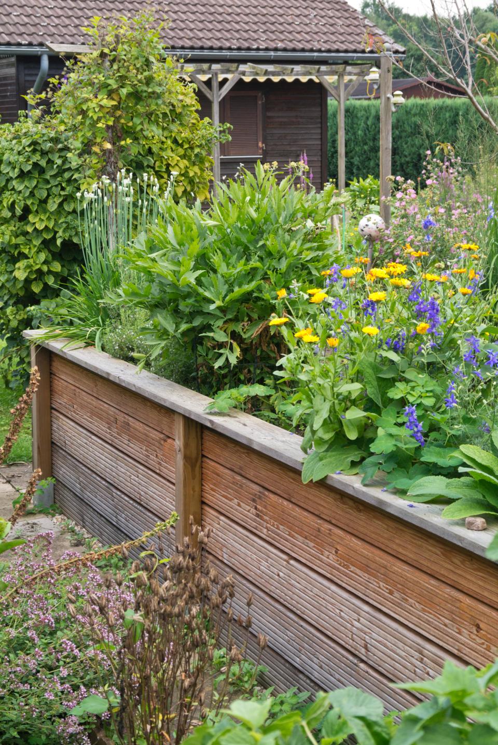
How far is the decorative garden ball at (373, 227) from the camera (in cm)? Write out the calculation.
Endpoints: (358, 227), (385, 227)
Actual size ≈ 17.5 cm
Size in pixels = 385 - 358 = 27 px
Focal length ≈ 870 px
Depth = focal length · actual size / size in pixels = 870 · 17.5 / 27 = 563.9 cm
